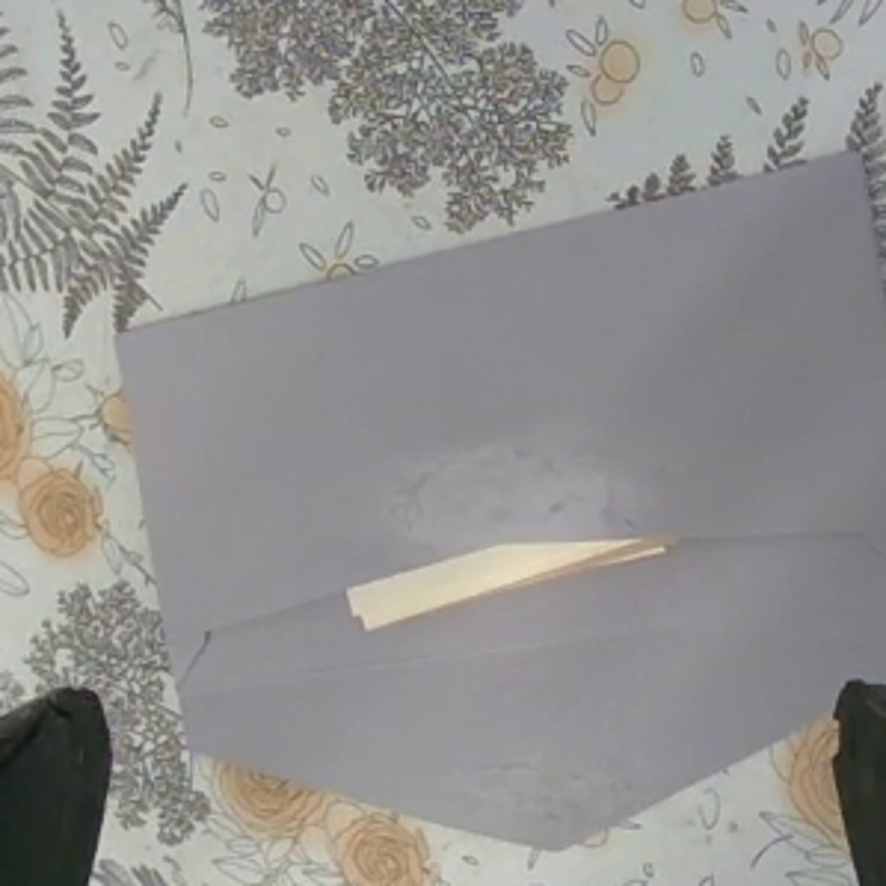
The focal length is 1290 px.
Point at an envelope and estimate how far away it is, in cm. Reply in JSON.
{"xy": [605, 383], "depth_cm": 34.2}
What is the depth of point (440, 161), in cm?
35.3
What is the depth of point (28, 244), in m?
0.397
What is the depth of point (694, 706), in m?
0.343
